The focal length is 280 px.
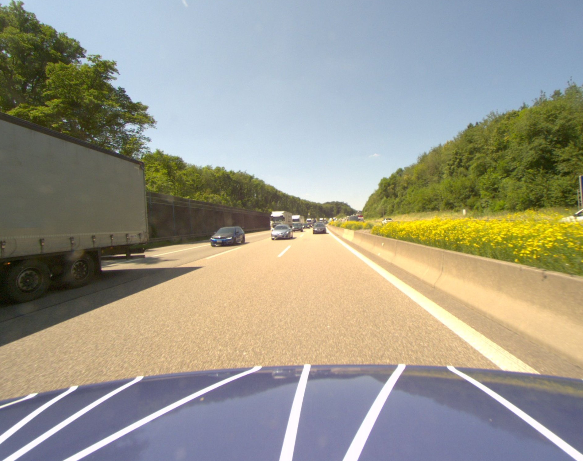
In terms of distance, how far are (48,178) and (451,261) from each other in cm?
933

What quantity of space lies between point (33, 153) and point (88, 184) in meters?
1.57

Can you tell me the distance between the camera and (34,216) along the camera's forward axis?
21.9ft

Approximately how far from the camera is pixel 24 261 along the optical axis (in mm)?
6438

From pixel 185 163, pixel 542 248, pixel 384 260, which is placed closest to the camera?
pixel 542 248

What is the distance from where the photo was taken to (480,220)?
35.0m

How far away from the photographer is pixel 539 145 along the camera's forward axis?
3422 cm

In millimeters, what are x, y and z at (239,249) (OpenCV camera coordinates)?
(-3310, 1269, 18691)

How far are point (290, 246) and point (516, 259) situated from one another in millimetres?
15268

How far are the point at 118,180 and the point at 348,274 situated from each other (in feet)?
26.3

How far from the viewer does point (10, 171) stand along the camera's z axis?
6230 millimetres

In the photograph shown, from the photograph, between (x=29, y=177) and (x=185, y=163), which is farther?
(x=185, y=163)

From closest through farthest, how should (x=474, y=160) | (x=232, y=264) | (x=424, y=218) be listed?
(x=232, y=264), (x=474, y=160), (x=424, y=218)

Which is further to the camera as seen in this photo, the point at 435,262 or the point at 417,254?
the point at 417,254

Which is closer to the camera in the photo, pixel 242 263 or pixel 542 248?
pixel 542 248

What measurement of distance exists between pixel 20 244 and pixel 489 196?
5466cm

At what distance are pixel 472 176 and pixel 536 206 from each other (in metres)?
16.4

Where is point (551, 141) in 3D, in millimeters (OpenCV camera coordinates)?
(33826, -11519, 33983)

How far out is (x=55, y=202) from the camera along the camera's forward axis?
7234 millimetres

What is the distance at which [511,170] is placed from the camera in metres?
49.8

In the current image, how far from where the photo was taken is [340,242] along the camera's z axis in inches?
842

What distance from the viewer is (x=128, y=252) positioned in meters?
10.6

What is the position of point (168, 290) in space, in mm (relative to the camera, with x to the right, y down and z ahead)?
(-3202, 1587, 7643)
